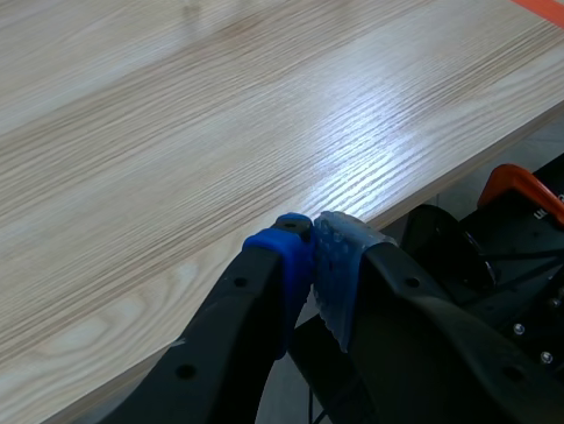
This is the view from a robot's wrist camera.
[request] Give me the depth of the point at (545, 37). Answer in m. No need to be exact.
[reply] around 0.30 m
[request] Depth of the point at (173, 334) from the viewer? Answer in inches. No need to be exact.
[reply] around 9 in
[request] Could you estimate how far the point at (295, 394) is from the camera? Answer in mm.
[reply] around 881 mm
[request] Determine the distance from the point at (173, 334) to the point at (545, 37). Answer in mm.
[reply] around 293 mm
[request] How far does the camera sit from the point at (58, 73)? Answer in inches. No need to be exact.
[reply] around 14 in
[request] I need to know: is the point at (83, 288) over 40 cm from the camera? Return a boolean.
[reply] false
